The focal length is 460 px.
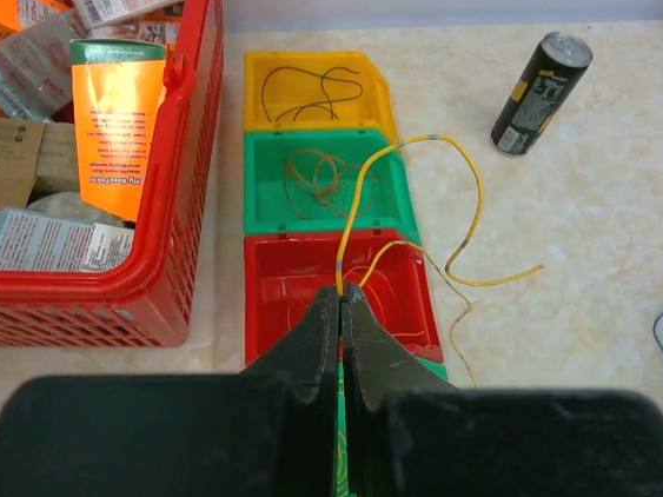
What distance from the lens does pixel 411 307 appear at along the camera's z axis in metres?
0.445

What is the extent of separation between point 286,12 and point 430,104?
24.8cm

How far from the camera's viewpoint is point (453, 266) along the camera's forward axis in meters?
0.509

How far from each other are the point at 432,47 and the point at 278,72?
0.262 metres

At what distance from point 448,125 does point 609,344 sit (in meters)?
0.324

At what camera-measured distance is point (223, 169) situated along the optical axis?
54.4 centimetres

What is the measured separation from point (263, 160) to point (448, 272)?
9.28 inches

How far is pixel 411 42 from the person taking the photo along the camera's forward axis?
2.204 feet

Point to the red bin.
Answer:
(272,298)

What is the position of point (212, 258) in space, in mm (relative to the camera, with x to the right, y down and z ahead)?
(-126, 10, 491)

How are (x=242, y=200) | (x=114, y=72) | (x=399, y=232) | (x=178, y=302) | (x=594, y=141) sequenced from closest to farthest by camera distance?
(x=114, y=72), (x=178, y=302), (x=399, y=232), (x=242, y=200), (x=594, y=141)

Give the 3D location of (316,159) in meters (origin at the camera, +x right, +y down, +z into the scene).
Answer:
(-0.017, -0.098, 0.506)

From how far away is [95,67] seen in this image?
32.4 centimetres

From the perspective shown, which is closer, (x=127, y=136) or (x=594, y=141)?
(x=127, y=136)

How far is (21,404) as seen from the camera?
3.4 centimetres

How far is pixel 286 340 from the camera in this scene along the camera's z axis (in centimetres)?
9.7

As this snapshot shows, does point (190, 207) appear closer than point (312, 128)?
Yes

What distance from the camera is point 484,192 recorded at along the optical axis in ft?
1.829
